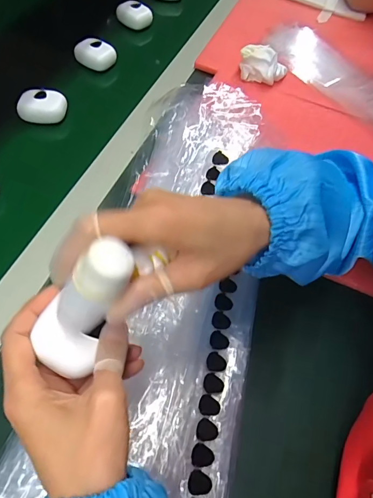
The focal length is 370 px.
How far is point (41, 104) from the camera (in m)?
0.476
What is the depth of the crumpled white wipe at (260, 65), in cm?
53.7
